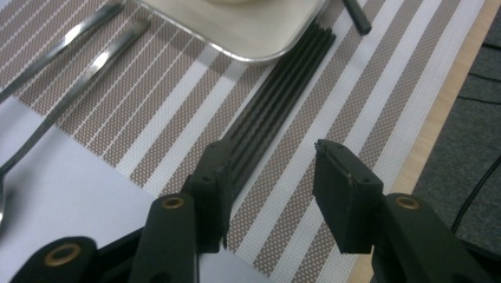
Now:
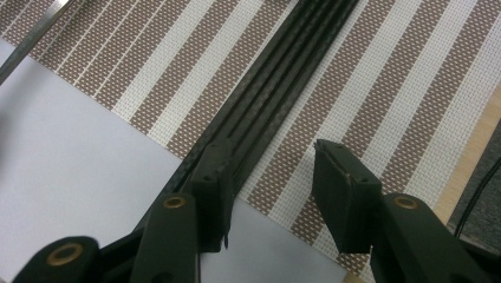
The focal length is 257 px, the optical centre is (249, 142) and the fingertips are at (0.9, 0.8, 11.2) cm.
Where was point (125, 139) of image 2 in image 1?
[125, 191]
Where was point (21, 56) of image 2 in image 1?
[48, 125]
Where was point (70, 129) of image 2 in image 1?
[81, 182]
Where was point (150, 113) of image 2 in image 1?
[146, 170]
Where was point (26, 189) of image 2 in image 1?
[43, 231]
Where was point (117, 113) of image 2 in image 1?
[120, 170]
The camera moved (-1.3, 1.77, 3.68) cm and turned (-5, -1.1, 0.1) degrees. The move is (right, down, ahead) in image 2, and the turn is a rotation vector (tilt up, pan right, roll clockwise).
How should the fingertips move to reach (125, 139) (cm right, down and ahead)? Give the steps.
In image 1: (125, 191)
Lens distortion: small
Without the rotation = (125, 191) rotated by (5, 1.1, -0.1) degrees = (133, 168)
Shift in y = 168 - 139 = 29 px
Pixels from centre = 168 - 142 = 26 px
Depth = (focal length * move down - pixels from centre * move ahead) / shift = (257 * 1.77 - 26 * 3.68) / 29 = (454.89 - 95.68) / 29 = 359.21 / 29 = 12.4 cm
Right of the camera = (x - centre x) * depth / focal length = (125 - 249) * 12.4 / 257 = -6.0 cm
Down from the camera = (y - centre y) * depth / focal length = (139 - 142) * 12.4 / 257 = -0.1 cm
Offset = (right, down, depth) - fingertips = (-6.0, -0.1, 12.4) - (0.9, 0.8, 11.2) = (-6.9, -0.9, 1.2) cm
Between the fingers? no
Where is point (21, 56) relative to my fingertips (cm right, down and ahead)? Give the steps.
In image 1: (48, 125)
Lens distortion: small
Without the rotation = (48, 125) rotated by (5, 1.1, -0.1) degrees = (54, 103)
Shift in y = 103 - 56 = 47 px
Pixels from centre = 103 - 142 = -39 px
Depth = (focal length * move down - pixels from centre * move ahead) / shift = (257 * 1.77 - (-39) * 3.68) / 47 = (454.89 - (-143.52)) / 47 = 598.41 / 47 = 12.7 cm
Right of the camera = (x - centre x) * depth / focal length = (21 - 249) * 12.7 / 257 = -11.3 cm
Down from the camera = (y - centre y) * depth / focal length = (56 - 142) * 12.7 / 257 = -4.2 cm
Offset = (right, down, depth) - fingertips = (-11.3, -4.2, 12.7) - (0.9, 0.8, 11.2) = (-12.2, -5.0, 1.5) cm
Between the fingers? no
